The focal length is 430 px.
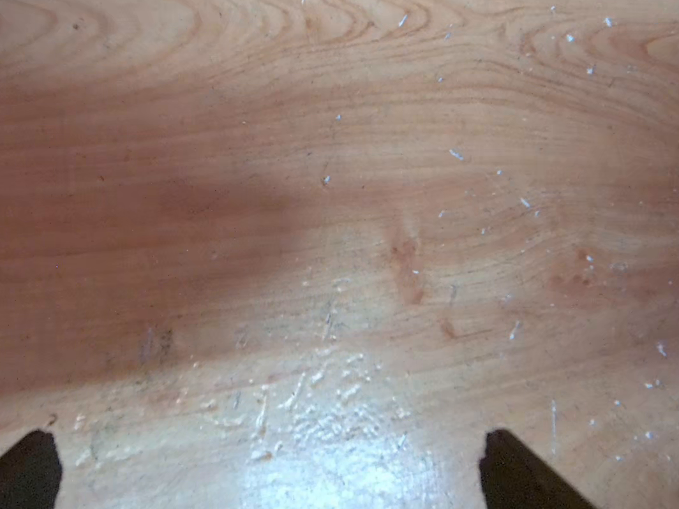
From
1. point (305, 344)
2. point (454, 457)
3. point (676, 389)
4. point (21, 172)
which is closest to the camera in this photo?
point (21, 172)

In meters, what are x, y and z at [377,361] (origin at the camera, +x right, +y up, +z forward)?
(0.013, -0.038, 0.175)

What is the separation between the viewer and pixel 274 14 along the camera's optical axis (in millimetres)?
157

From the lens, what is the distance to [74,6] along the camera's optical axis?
12.7 cm

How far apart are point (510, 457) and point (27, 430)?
13.3cm

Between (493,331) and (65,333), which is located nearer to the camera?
(65,333)

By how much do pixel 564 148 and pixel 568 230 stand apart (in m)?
0.035

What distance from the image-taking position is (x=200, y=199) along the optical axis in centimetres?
14.6

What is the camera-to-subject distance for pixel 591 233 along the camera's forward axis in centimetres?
21.9

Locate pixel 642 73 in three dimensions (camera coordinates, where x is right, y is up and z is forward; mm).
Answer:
(147, 86, 236)

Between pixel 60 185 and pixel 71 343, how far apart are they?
0.159 feet

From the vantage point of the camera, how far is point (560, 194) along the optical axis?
21.3cm

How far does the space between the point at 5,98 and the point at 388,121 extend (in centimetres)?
14.0

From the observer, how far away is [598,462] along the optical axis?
21.7cm

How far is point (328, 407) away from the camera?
0.166m

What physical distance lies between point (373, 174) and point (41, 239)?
0.122 meters

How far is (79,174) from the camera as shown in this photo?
5.07 inches

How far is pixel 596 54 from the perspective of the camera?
224 mm

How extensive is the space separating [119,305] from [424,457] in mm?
128

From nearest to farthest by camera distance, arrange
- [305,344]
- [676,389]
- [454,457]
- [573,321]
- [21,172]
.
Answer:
[21,172] < [305,344] < [454,457] < [573,321] < [676,389]

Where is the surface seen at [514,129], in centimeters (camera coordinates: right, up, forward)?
(7.5, 5.3, 20.3)

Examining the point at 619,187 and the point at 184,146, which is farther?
the point at 619,187
